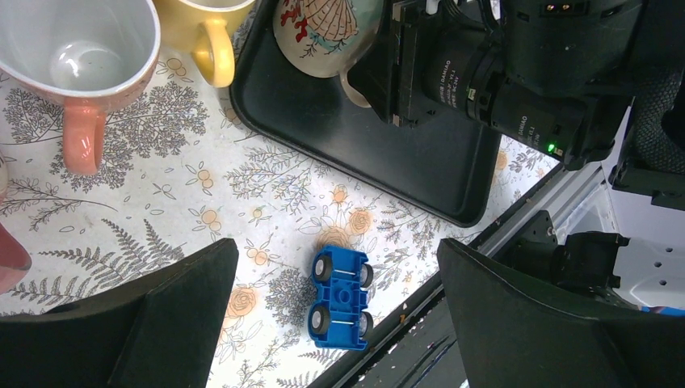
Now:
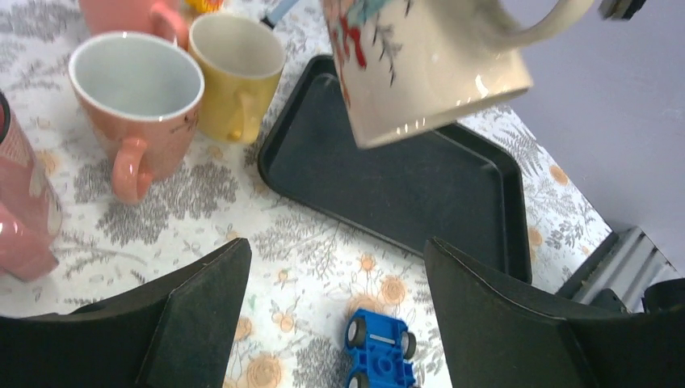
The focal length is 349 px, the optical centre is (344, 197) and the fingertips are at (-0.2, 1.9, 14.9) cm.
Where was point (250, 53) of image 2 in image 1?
out of view
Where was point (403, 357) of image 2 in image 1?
[360, 286]
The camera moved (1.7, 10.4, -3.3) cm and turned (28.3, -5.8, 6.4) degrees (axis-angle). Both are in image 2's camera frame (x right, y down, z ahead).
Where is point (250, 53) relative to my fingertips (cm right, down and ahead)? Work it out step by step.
In image 1: out of view, so can't triangulate
Depth ≈ 32.6 cm
Right of the camera ≈ -8.9 cm
Down from the camera ≈ -13.6 cm
From the fingertips = (right, down, depth) - fingertips = (-8.9, -13.6, 32.6) - (-0.2, 1.9, 14.9) = (-8.7, -15.5, 17.7) cm
Between the fingers? no
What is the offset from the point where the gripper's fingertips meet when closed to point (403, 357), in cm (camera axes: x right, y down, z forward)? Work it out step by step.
In image 1: (360, 286)
Lens distortion: small
With the camera's turn undone = (360, 286) rotated by (-28.3, 5.8, -6.4) degrees = (432, 515)
Shift in y = 515 - 357 = 158 px
Pixels from centre = 515 - 197 = 318 px
Depth = (focal length · move down - pixels from centre · move ahead) / shift = (349 · 10.4 - 318 · (-3.3)) / 158 = (3629.6 - (-1049.4)) / 158 = 4679 / 158 = 29.6 cm
Right of the camera ≈ 5.1 cm
Down from the camera ≈ 13.7 cm
From the fingertips = (right, down, depth) - fingertips = (5.1, 13.7, 29.6) - (-0.2, 1.9, 14.9) = (5.3, 11.8, 14.7) cm
Between the fingers? no
